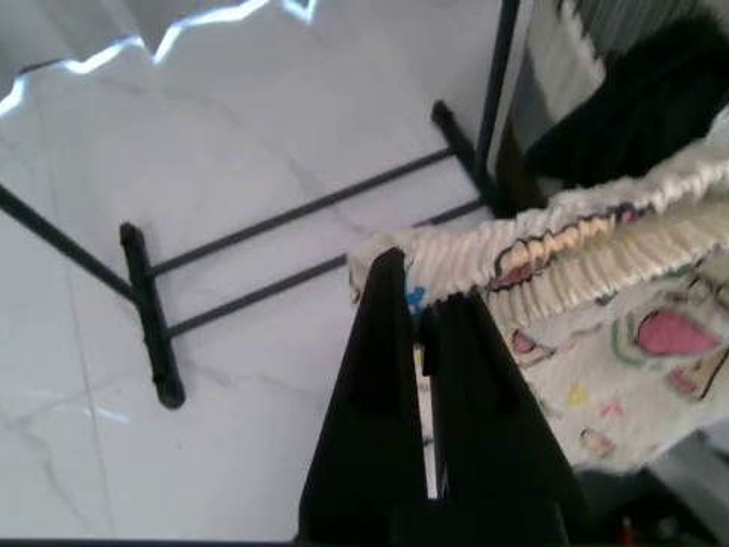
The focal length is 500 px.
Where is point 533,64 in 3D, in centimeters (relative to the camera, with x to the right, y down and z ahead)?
(25.5, -31.3, 73.6)

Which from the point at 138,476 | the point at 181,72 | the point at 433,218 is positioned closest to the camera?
the point at 138,476

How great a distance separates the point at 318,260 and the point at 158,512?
0.519 m

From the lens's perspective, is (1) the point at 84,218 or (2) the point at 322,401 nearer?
(2) the point at 322,401

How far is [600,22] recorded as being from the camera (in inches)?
37.11

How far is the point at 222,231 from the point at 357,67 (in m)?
0.537

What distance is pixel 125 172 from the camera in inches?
44.10

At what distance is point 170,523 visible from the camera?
0.798 metres

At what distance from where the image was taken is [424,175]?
106.7 centimetres

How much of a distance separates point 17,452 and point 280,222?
62.2 centimetres

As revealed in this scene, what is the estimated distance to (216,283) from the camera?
3.238 feet

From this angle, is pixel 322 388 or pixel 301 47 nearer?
pixel 322 388

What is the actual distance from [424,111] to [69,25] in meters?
0.858

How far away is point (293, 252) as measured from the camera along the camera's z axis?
1.006 m

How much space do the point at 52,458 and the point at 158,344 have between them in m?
0.256

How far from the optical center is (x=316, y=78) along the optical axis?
3.980 feet

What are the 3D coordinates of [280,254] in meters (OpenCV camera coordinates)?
(-0.168, -0.038, 1.006)

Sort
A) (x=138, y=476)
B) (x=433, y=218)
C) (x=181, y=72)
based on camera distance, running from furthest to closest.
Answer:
(x=181, y=72) → (x=433, y=218) → (x=138, y=476)

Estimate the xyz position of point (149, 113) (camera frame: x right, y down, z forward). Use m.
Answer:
(-0.512, -0.384, 1.190)

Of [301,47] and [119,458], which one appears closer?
[119,458]

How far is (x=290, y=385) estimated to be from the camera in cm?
88.7

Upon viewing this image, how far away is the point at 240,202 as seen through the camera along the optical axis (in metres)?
1.070

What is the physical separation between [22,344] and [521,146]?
100.2 cm
